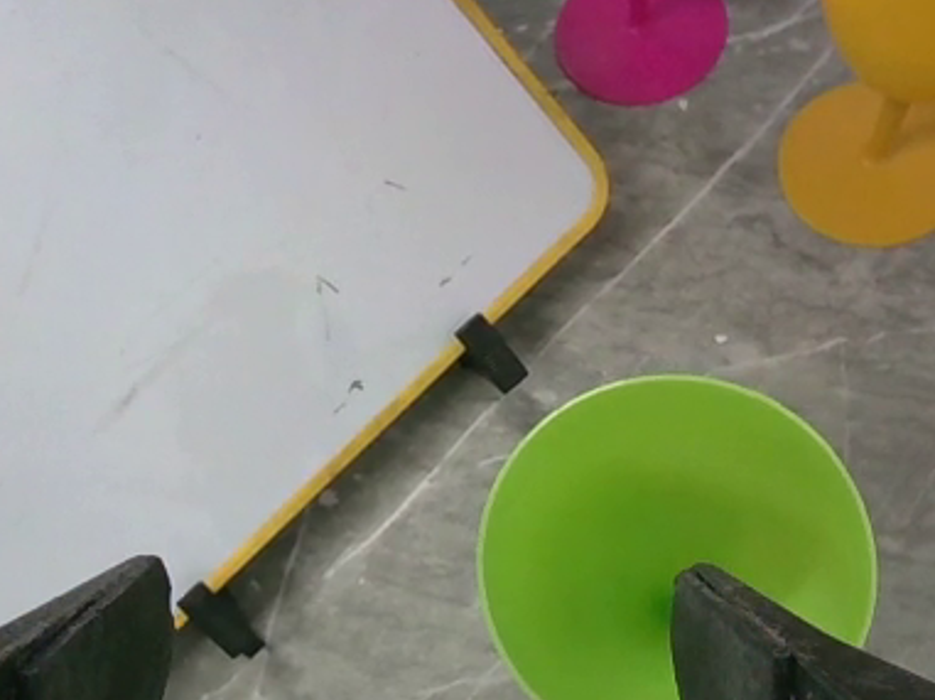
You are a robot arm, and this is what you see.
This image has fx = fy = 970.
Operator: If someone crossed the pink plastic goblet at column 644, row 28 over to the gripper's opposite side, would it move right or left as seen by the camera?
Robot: left
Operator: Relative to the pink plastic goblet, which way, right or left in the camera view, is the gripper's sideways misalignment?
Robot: left
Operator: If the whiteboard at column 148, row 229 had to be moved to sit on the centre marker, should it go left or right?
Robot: right
